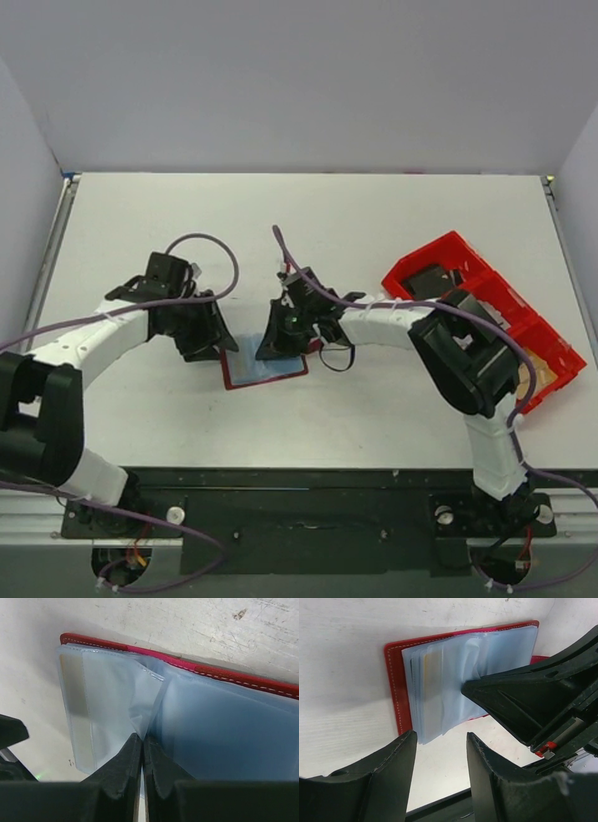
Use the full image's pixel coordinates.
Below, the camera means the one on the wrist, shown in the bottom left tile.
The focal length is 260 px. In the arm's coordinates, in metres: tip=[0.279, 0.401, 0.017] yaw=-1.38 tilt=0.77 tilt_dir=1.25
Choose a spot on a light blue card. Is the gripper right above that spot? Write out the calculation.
Light blue card: at (235, 730)
Spot straight below the gripper: (149, 732)
Gap right in the image ≈ 0.052 m
Gap up in the image ≈ 0.030 m
Image right, in the arm's axes = (cos(yaw), sin(yaw)) = (cos(-1.38), sin(-1.38)) = (0.190, -0.982)
Image up, in the arm's axes = (-sin(yaw), cos(yaw)) = (0.982, 0.190)
Move = gap right * image right + gap up * image up = 0.052 * (0.190, -0.982) + 0.030 * (0.982, 0.190) = (0.039, -0.045) m
Target = tip + move = (0.279, 0.401) + (0.039, -0.045) = (0.318, 0.356) m
Distance to move = sqrt(0.039^2 + (-0.045)^2) = 0.060 m
Lined up (within 0.02 m)? 0.060 >= 0.02, so no
